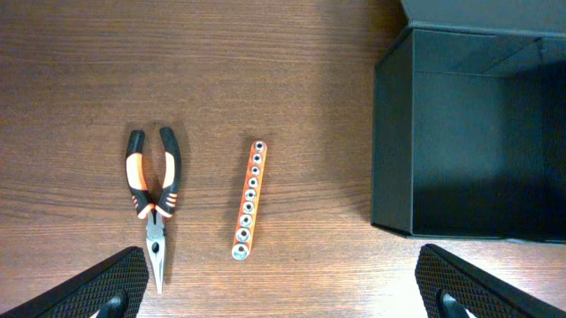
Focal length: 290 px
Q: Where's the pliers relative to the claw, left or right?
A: left
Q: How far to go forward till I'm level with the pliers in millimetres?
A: 161 millimetres
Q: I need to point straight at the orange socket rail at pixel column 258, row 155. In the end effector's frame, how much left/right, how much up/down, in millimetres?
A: 25 millimetres to the left, then 54 millimetres down
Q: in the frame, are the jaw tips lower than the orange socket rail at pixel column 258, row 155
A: yes
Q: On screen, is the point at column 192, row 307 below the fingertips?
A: yes
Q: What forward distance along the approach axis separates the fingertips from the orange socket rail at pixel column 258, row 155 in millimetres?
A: 197 millimetres
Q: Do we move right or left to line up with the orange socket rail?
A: left
